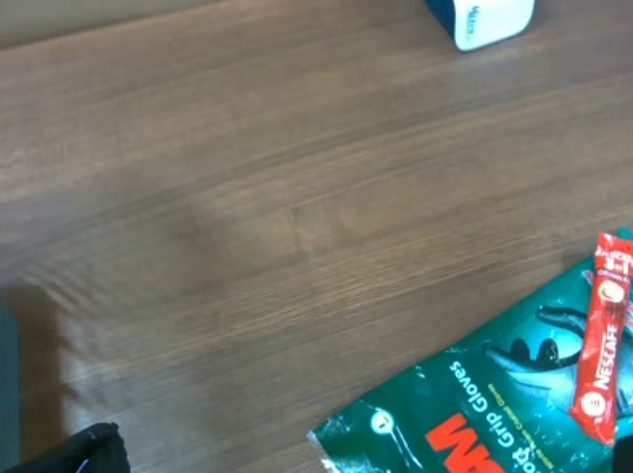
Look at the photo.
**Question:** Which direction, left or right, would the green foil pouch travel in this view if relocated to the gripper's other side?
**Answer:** Left

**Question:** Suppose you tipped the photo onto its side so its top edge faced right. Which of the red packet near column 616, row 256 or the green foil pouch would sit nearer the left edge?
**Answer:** The green foil pouch

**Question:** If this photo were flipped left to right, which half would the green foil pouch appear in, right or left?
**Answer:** Left

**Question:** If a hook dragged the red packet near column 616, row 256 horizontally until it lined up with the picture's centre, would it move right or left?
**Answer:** Left

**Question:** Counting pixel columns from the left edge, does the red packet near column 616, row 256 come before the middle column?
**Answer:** No

